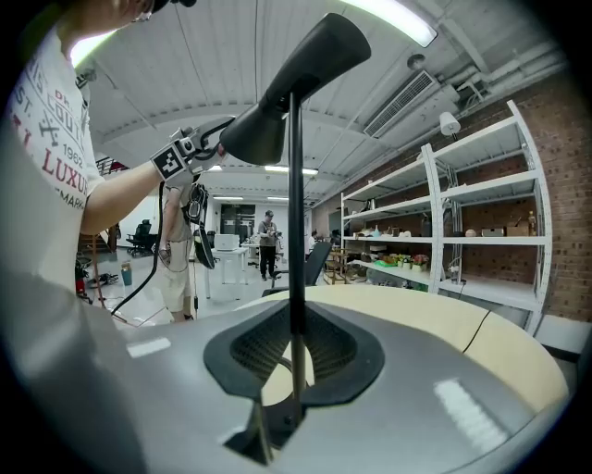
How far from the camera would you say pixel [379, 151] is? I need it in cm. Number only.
243
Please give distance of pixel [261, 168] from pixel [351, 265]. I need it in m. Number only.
3.22
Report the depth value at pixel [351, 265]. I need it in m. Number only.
2.78
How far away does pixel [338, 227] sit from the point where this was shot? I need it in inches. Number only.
166
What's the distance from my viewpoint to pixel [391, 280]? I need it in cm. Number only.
201
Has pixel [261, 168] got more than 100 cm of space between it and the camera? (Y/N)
Y.
